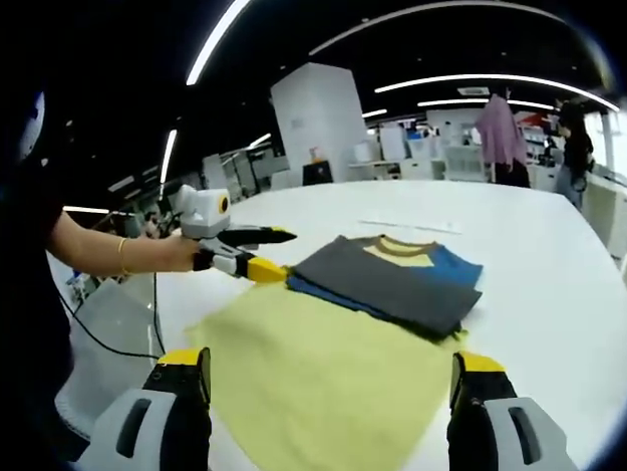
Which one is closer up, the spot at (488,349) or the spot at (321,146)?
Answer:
spot at (488,349)
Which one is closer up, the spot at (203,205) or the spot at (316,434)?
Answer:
spot at (316,434)
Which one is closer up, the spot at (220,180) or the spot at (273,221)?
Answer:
spot at (273,221)
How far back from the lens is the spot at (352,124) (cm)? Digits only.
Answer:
308.7
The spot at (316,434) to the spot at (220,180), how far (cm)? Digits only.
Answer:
538.7
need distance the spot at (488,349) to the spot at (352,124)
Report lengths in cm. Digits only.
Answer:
354.8
